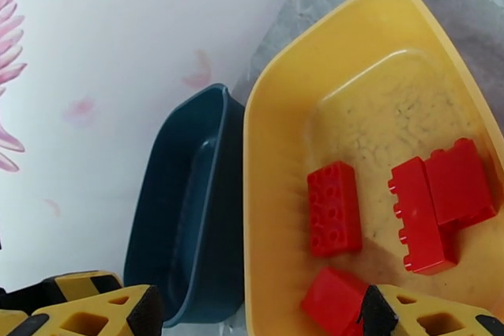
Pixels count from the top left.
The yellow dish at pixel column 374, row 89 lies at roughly 25.8 centimeters from the camera.
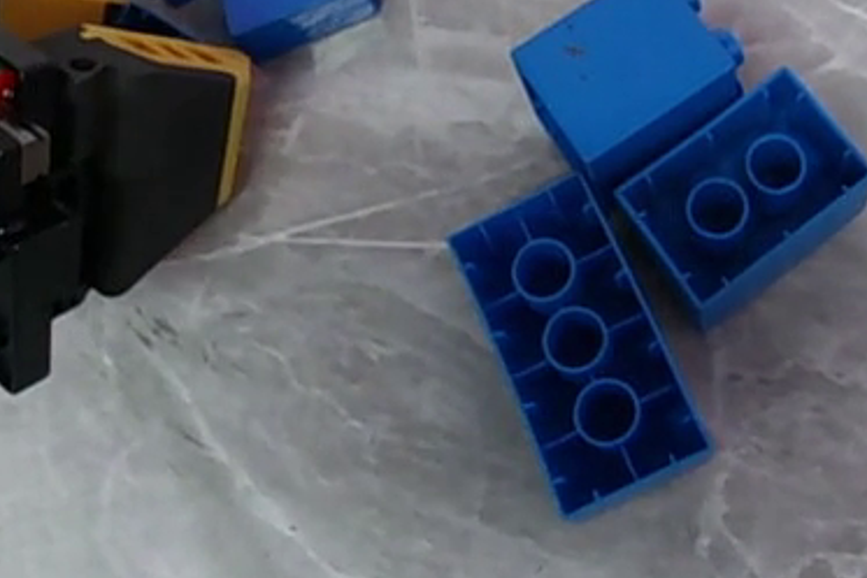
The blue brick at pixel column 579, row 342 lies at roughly 19.2 centimeters from the camera.
